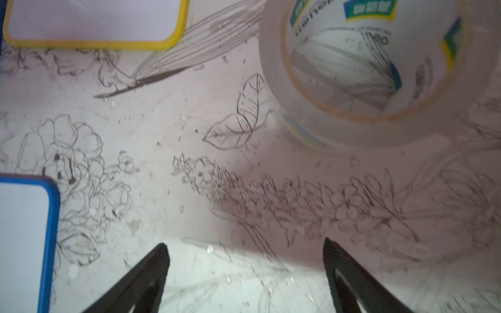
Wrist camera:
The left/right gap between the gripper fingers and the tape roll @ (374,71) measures 9.1 cm to the right.
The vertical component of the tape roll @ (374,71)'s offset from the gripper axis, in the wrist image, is 8.1 cm up.
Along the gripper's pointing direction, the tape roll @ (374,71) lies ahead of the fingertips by 7.5 cm.
